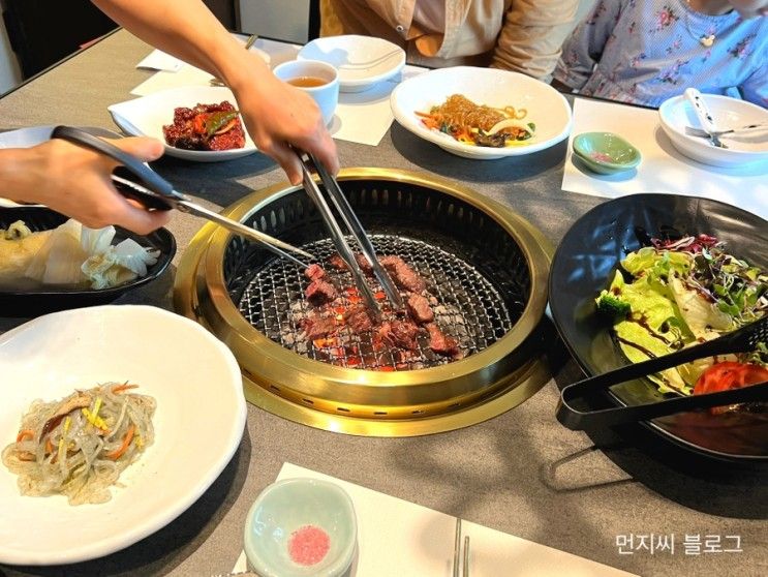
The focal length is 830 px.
A ruler laid along the japchae glass noodle dish at x=479, y=123 would read about 15.1 cm.
At full length, the white plate at x=489, y=95 measures close to 23.4 cm.
From one end to the other, the white teacup is roughly 8.3 cm.
